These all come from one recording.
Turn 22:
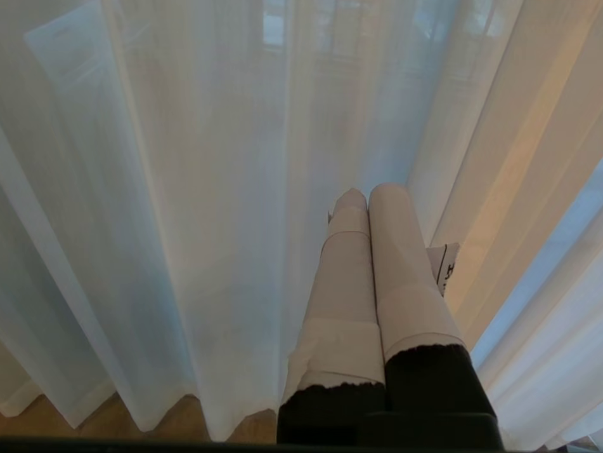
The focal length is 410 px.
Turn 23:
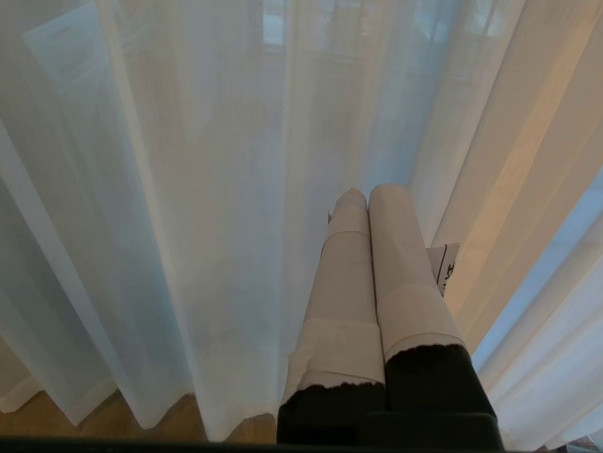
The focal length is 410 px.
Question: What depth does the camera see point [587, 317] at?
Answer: Point [587, 317] has a depth from the camera of 653 mm.

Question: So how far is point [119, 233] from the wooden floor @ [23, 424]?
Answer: The vector from point [119, 233] to the wooden floor @ [23, 424] has a length of 665 mm.

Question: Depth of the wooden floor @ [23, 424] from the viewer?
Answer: The scene depth at the wooden floor @ [23, 424] is 1046 mm.

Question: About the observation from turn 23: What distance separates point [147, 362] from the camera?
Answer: Seen from the camera, point [147, 362] lies at a depth of 994 mm.

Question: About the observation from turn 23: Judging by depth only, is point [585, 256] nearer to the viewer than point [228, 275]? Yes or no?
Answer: yes

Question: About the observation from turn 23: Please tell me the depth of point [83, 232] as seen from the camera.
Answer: The camera sees point [83, 232] at a depth of 723 mm.

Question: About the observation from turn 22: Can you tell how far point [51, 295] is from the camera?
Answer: In camera coordinates, point [51, 295] has a depth of 856 mm.

